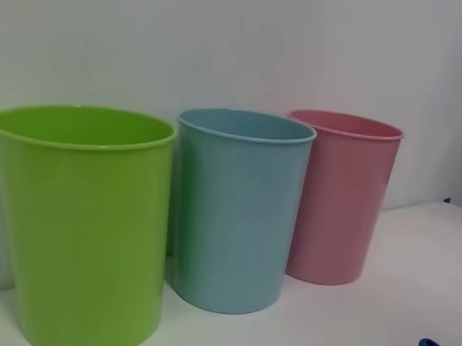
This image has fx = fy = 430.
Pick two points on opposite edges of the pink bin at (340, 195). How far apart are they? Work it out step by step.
Physical size ≈ 26.1 cm
Edge pixels: (343, 284), (345, 114)
Size in pixels = √((345 − 343)² + (284 − 114)²) = 170 px
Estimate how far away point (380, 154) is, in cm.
55.5
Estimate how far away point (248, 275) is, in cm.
51.9
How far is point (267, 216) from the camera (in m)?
0.487
